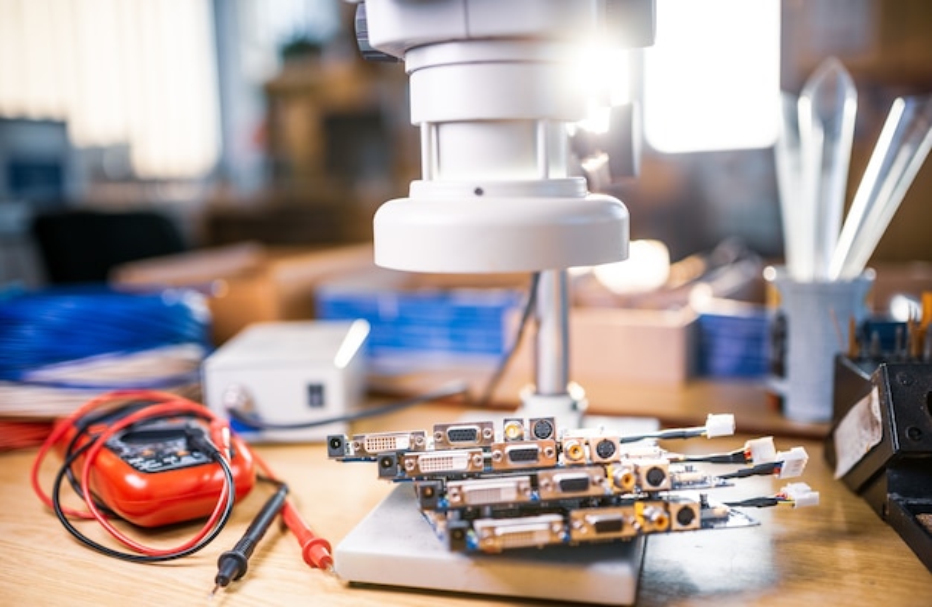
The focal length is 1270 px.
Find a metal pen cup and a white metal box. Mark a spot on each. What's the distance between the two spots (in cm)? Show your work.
Metal pen cup: pixel (812, 338), depth: about 91.8 cm
White metal box: pixel (289, 377), depth: about 93.0 cm
Gap across the image: about 38.0 cm
Depth gap = 93.0 - 91.8 = 1.2 cm
Distance = sqrt(gap across the image^2 + depth gap^2) = sqrt(38.0^2 + 1.2^2) = 38.0 cm
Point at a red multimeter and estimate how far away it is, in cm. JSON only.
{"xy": [164, 473], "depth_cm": 76.8}
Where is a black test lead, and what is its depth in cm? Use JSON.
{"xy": [247, 542], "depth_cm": 72.6}
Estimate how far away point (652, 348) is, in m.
1.054
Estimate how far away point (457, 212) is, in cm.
67.3
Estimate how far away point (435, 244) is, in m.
0.675
